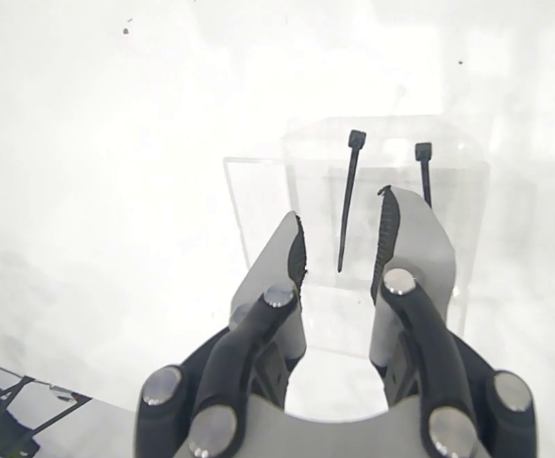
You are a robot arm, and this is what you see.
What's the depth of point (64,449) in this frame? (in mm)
3611
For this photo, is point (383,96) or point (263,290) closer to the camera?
point (263,290)
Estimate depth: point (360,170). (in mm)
139
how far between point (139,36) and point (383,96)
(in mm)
121
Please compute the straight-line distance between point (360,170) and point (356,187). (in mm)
9
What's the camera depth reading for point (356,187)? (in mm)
144
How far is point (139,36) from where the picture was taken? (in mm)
161
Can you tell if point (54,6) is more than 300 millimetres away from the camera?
No
